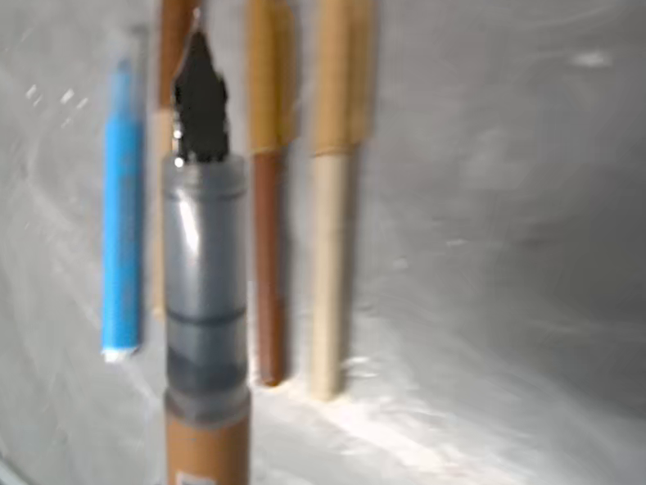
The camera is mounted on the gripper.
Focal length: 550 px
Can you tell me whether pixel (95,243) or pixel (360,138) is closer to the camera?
Pixel (360,138)
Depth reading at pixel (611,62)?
17.5 centimeters
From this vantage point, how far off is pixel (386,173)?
19.5 centimeters
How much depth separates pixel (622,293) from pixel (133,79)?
5.5 centimeters
